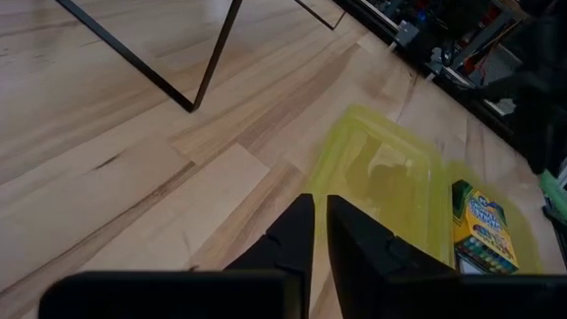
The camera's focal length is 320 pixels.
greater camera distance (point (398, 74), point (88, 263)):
point (398, 74)
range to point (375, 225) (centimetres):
8.0
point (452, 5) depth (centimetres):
59.9
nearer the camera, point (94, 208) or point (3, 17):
point (94, 208)
